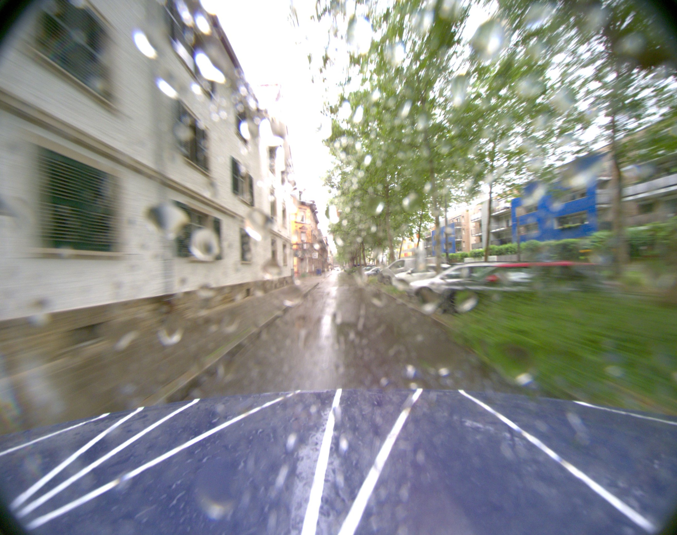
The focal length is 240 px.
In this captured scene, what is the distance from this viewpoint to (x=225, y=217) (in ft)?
31.1

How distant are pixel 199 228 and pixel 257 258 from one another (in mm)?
4940

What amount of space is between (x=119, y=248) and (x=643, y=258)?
30.1 metres

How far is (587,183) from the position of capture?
24.4m

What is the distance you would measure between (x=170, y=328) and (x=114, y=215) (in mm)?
2855

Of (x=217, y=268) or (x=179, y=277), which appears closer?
(x=179, y=277)

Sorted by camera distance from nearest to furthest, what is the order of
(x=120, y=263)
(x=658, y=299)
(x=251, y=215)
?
(x=658, y=299), (x=120, y=263), (x=251, y=215)

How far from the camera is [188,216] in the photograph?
24.3 feet

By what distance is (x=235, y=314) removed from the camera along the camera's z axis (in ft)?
25.9

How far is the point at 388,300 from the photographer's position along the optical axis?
10.0 metres

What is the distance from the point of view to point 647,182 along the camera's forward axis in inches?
780

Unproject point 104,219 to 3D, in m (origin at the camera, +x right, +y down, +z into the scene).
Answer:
(-4.49, -0.96, 4.53)

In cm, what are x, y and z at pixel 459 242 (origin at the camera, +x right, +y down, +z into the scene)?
(2659, -610, 5302)

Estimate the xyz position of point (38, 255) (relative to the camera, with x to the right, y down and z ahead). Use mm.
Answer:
(-4436, -220, 3497)

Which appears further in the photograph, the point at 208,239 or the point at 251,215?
the point at 251,215

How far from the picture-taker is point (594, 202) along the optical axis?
2388cm

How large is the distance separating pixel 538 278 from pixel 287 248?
1684 cm

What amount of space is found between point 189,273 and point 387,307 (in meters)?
6.40

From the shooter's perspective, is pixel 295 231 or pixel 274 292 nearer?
pixel 274 292

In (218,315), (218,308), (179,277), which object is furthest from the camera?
(218,308)

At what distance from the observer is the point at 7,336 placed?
312 cm

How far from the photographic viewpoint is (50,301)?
3668 mm

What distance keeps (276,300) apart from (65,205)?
8024mm
